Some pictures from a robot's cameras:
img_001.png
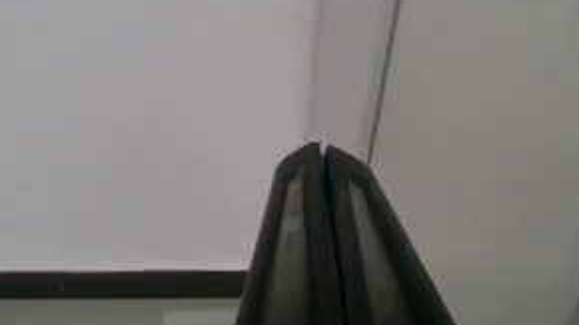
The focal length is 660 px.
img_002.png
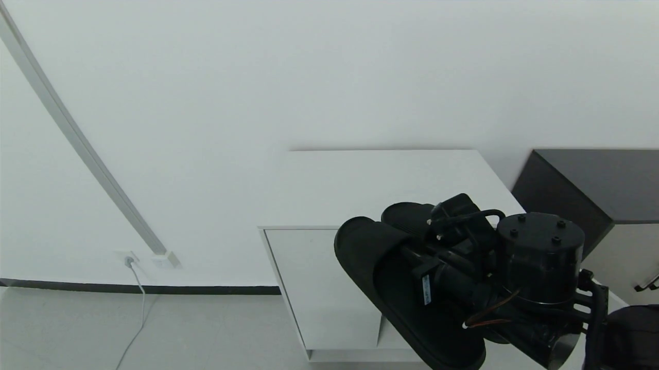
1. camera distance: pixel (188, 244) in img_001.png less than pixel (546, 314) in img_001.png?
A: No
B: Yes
A
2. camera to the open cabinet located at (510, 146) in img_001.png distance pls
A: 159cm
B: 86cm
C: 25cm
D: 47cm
D
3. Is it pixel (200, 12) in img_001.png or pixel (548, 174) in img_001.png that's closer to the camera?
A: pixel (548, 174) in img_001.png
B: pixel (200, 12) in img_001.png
A
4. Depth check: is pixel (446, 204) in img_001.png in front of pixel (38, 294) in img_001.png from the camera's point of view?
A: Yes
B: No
A
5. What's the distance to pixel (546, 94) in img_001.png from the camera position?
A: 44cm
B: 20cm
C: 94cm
A
